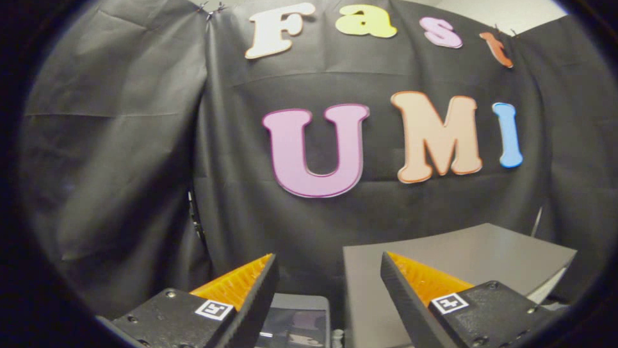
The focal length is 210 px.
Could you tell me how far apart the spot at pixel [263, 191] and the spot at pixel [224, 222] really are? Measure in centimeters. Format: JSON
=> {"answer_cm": 16.3}
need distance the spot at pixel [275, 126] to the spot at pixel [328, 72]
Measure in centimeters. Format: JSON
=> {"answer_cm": 22.1}
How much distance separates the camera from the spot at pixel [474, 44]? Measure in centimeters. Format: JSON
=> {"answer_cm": 45.6}
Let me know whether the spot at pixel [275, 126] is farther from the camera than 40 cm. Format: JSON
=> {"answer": true}
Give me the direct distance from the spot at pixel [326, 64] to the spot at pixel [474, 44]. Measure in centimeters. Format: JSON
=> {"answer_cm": 62.6}
